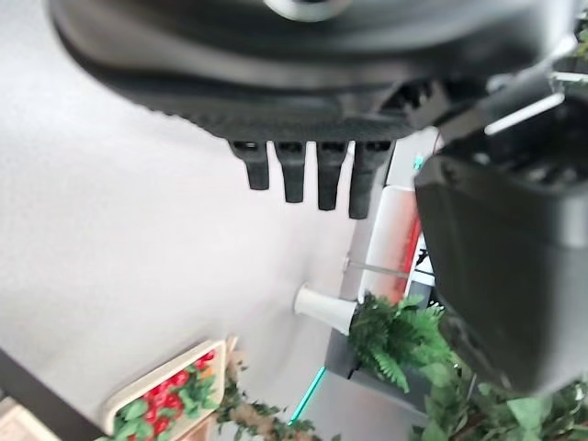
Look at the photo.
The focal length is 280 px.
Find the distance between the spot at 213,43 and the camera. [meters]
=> Approximately 0.051 meters.
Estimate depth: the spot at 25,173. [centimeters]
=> Looks like 52.6 centimeters.
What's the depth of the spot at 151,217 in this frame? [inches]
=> Maybe 31.6 inches.
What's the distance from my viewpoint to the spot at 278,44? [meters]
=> It's about 0.049 meters away.
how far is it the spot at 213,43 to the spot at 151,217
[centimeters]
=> Looks like 86.8 centimeters.
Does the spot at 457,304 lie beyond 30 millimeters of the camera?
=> yes
